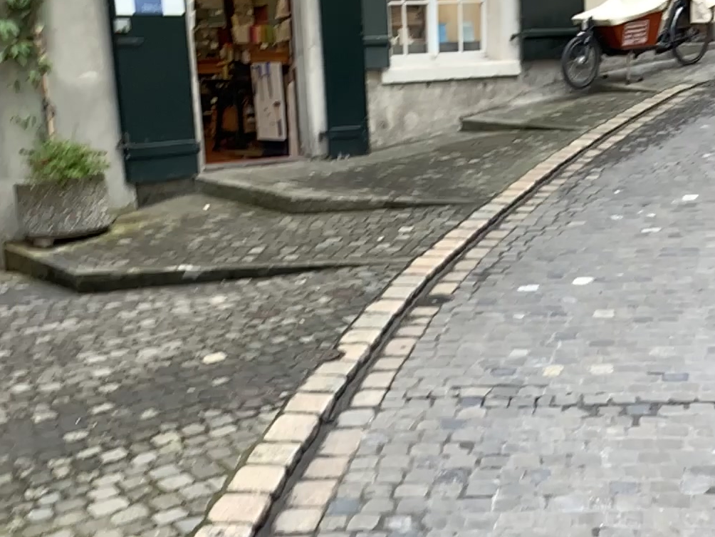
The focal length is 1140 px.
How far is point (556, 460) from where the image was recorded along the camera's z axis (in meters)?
3.62

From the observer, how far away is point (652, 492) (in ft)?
10.9

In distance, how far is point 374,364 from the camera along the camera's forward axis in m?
4.71

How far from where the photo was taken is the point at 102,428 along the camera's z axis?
4.17 meters

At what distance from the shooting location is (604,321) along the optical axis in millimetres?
4937

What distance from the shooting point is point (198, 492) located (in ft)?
11.6

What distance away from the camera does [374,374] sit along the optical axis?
4586 millimetres
